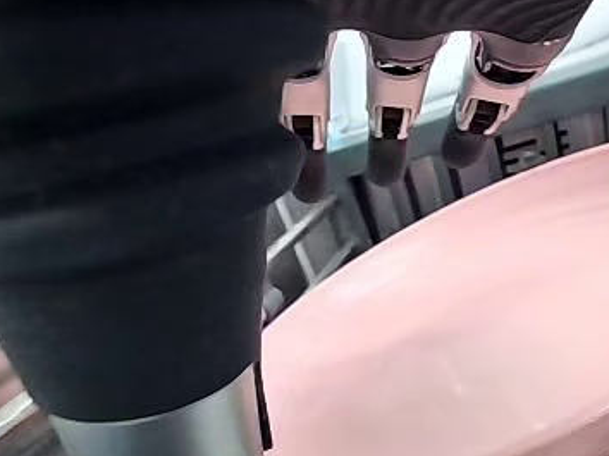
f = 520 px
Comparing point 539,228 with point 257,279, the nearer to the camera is point 257,279.
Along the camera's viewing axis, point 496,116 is 161 mm out.
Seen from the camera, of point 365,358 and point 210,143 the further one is point 365,358.
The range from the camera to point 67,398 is 60 mm.
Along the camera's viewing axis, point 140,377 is 58 mm out.
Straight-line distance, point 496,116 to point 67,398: 143 mm.
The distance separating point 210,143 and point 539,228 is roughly 206 mm.
